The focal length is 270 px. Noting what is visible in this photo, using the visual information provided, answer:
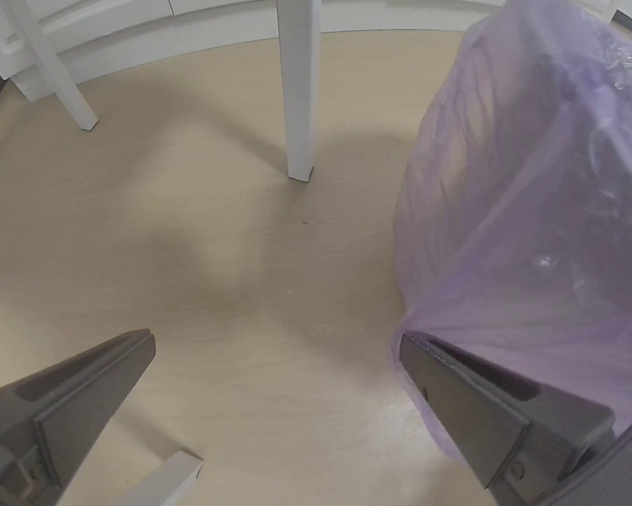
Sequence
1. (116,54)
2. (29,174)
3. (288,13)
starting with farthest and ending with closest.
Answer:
(116,54) → (29,174) → (288,13)

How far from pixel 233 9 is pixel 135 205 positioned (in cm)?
36.8

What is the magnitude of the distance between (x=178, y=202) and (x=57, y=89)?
269mm

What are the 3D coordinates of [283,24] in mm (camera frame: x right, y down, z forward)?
(-17, -143, 135)

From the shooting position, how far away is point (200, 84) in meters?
0.362

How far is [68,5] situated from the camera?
0.205 metres

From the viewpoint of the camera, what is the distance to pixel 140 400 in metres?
0.225

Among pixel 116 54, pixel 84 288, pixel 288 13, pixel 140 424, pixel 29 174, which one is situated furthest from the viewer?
pixel 116 54

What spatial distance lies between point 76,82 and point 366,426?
0.730 m

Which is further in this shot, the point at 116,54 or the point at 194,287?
the point at 116,54

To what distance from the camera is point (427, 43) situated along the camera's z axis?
43.4cm

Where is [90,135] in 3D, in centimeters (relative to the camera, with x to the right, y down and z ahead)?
(-36.0, -17.7, 31.8)

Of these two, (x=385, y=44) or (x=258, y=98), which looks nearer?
(x=258, y=98)

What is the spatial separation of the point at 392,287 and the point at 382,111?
25.0 cm

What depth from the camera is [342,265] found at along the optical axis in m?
0.286

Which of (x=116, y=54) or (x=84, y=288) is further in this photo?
(x=116, y=54)

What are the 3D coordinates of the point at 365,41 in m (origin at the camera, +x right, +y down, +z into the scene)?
(0.107, -0.390, 0.421)

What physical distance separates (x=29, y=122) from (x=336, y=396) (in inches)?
27.69

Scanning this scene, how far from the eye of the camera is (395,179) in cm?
32.3

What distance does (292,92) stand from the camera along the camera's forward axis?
0.189m

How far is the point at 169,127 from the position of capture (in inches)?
12.96

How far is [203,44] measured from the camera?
0.381m

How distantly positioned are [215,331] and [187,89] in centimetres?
37.2
